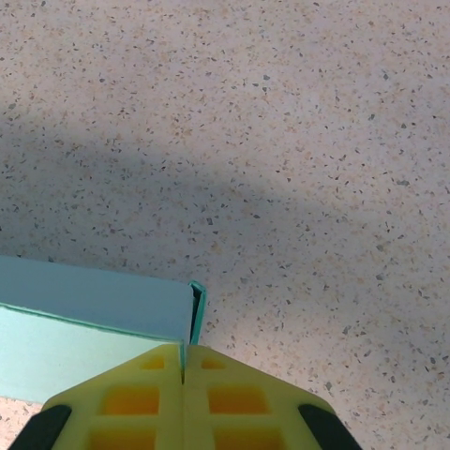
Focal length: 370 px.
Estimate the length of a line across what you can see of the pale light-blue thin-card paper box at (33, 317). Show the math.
Actual span: about 4.3 cm
Endpoints: (22, 400), (41, 261)
Apparent span = sqrt((41 - 22)^2 + (400 - 261)^2) = 140 px
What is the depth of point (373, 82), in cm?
23.9
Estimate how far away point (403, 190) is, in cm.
22.1
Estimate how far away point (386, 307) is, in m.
0.21
